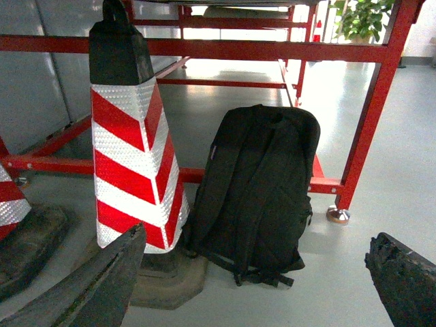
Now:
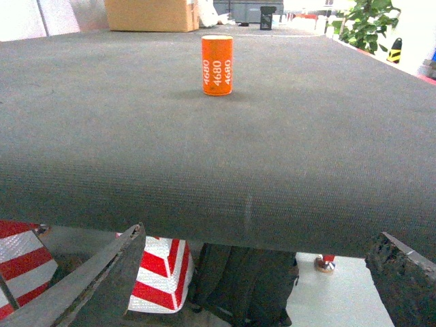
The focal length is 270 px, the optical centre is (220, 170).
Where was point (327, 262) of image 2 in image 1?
[341, 211]
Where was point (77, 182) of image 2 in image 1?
out of view
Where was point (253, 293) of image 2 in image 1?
[259, 230]
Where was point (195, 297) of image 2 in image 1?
[190, 240]
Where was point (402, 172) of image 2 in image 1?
out of view
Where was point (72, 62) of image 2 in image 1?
out of view
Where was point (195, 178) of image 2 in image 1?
out of view
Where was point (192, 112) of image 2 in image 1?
out of view
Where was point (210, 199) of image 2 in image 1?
out of view
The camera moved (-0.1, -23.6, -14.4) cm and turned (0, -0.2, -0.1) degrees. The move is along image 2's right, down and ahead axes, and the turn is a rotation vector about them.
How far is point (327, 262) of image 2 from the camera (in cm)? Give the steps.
Same point in image 1: (341, 211)
Lens distortion: small
Corrected for the turn = (341, 211) rotated by (0, 0.2, 0.1) degrees = (342, 211)
Disparity in y = 211 - 262 = -51 px
Pixels from centre = 211 - 170 = 41 px
Depth = (focal length · move down - pixels from centre · move ahead) / disparity = (270 · (-23.6) - 41 · (-14.4)) / (-51) = (-6372 - (-590.4)) / (-51) = -5781.6 / (-51) = 113.4 cm
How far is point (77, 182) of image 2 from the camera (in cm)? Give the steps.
Same point in image 1: out of view, so can't triangulate
Depth by eye ≈ 25.2 cm
